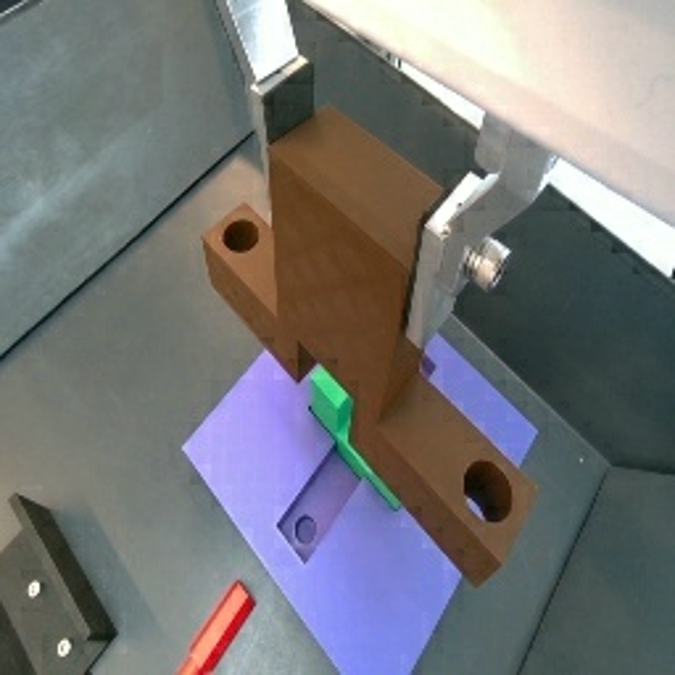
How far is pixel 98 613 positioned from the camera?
13.75 inches

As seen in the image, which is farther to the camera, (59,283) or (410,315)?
(59,283)

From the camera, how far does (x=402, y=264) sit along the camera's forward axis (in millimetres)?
118

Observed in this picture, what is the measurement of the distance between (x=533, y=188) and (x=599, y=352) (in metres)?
0.36

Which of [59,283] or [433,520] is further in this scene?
[59,283]

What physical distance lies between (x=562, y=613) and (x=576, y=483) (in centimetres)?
10.1

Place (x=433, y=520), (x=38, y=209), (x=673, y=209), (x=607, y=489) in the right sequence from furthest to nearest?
(x=38, y=209) > (x=607, y=489) > (x=433, y=520) > (x=673, y=209)

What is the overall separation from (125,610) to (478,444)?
346mm

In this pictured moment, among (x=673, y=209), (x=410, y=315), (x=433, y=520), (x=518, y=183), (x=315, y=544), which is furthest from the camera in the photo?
(x=315, y=544)

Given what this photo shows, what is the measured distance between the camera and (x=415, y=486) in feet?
0.57

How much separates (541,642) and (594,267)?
0.813ft

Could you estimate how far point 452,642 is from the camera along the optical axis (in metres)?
0.36

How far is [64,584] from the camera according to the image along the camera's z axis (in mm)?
327

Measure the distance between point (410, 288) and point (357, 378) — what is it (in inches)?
2.08

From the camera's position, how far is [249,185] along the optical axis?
546 mm

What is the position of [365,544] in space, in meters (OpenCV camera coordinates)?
(0.029, 0.128, 0.338)

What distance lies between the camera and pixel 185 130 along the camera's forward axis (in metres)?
0.53

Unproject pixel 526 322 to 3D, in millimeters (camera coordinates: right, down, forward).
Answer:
(202, -11, 423)

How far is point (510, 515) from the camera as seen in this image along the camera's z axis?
16.1cm

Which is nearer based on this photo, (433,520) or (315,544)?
(433,520)

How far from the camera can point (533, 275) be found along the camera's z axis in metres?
0.40

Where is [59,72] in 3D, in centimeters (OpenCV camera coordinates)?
(-30.3, -22.2, 45.6)

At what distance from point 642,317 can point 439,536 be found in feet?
0.92
